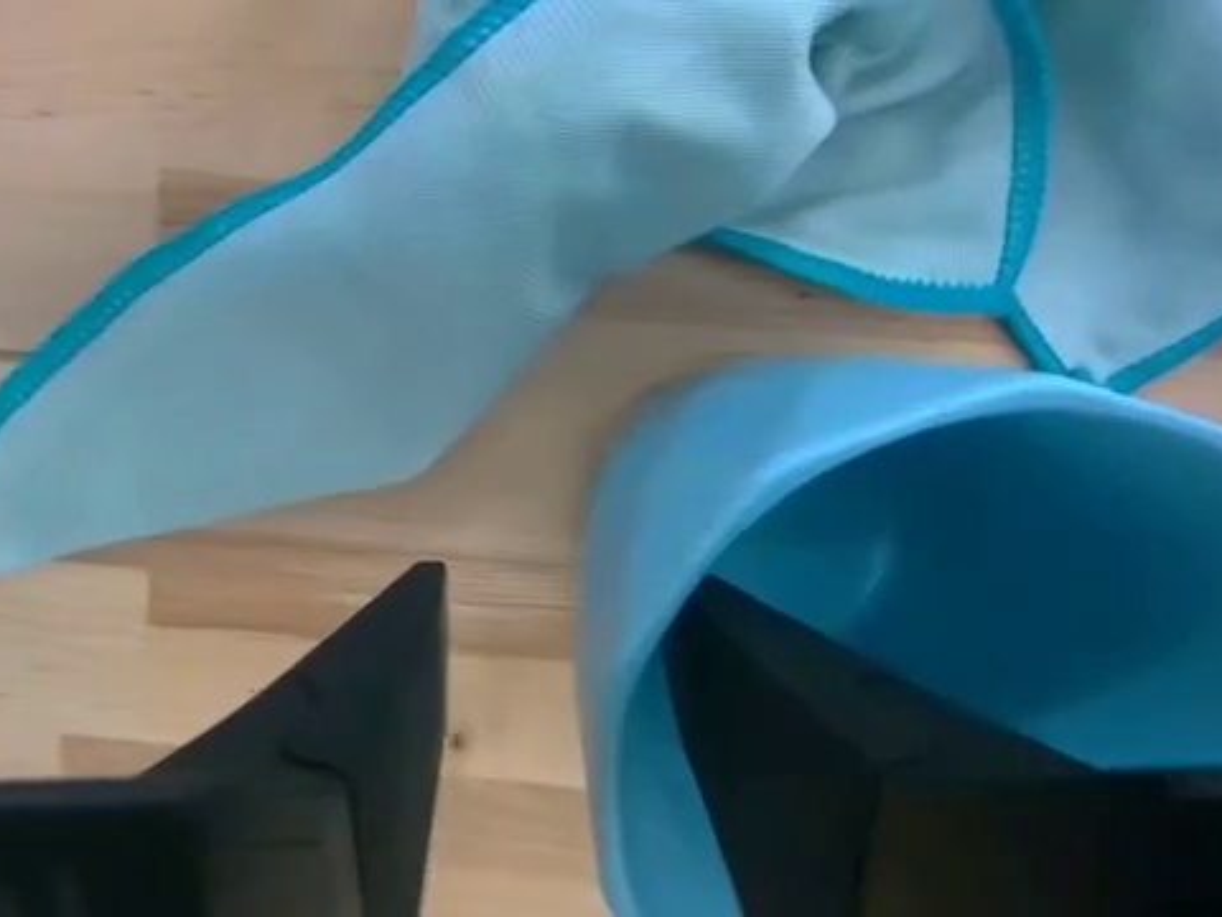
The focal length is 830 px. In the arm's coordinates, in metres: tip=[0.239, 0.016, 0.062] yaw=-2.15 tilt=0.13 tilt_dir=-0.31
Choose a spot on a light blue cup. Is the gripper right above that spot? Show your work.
Light blue cup: at (907, 561)
Going straight down, the gripper lands at: (557, 464)
Gap right in the picture ≈ 0.072 m
Gap up in the picture ≈ -0.019 m
Picture right, in the arm's axes = (cos(yaw), sin(yaw)) = (cos(-2.15), sin(-2.15)) = (-0.547, -0.837)
Picture up, in the arm's axes = (-sin(yaw), cos(yaw)) = (0.837, -0.547)
Move = gap right · picture right + gap up · picture up = 0.072 · (-0.547, -0.837) + (-0.019) · (0.837, -0.547) = (-0.055, -0.050) m
Target = tip + move = (0.239, 0.016) + (-0.055, -0.050) = (0.184, -0.034) m
Distance to move = √((-0.055)² + (-0.050)²) = 0.074 m
Lined up (within 0.02 m)? 0.074 ≥ 0.02, so no
